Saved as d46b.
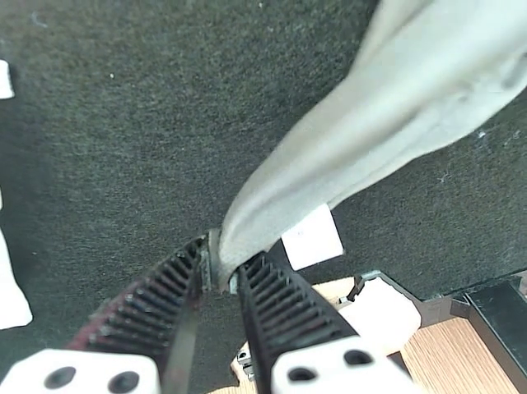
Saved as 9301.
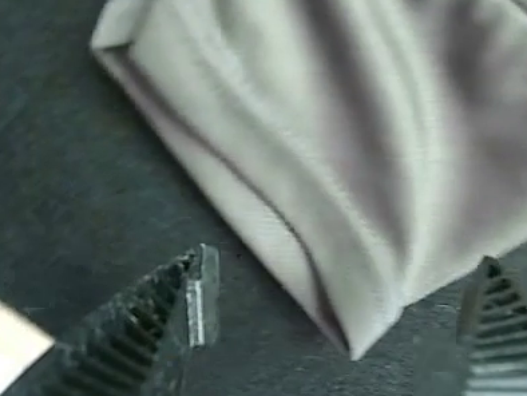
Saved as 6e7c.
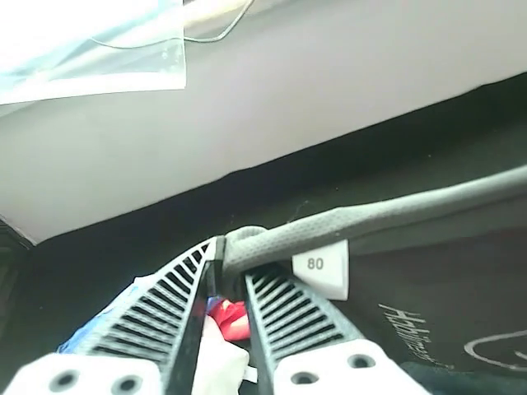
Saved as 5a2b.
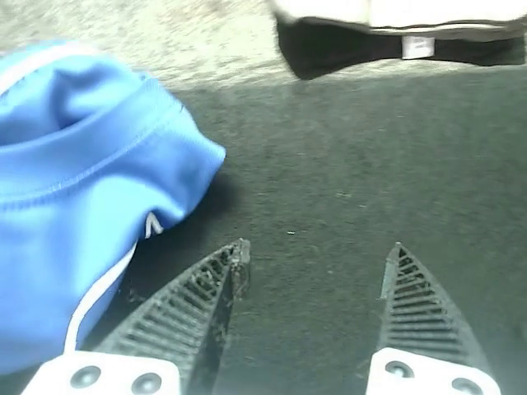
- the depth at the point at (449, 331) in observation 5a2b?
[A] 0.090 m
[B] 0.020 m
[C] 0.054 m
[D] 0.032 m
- [A]
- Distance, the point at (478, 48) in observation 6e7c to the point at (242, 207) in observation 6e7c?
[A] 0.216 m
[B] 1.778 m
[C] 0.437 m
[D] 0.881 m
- [C]
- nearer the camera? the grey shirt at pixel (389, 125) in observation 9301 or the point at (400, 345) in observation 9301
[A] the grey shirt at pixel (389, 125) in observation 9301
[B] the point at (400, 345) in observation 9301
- [A]
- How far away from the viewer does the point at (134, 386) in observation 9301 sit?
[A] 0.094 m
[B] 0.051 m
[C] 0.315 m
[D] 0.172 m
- [A]
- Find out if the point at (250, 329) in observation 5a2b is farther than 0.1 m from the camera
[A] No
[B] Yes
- [B]
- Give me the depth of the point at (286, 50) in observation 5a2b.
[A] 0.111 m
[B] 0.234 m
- [B]
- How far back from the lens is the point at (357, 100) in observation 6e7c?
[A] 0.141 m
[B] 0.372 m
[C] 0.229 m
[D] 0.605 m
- [D]
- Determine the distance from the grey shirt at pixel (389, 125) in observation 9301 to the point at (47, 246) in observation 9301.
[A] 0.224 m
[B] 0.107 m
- [B]
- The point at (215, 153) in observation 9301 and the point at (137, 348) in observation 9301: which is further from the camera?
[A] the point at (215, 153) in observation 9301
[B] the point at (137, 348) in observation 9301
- [A]
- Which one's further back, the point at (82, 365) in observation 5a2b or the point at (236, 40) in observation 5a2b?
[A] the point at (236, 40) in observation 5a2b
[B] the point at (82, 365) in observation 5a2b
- [A]
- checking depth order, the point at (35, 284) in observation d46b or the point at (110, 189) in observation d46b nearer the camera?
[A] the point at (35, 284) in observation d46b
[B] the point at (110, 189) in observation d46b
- [B]
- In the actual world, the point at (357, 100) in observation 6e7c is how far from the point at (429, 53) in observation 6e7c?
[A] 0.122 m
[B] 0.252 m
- [A]
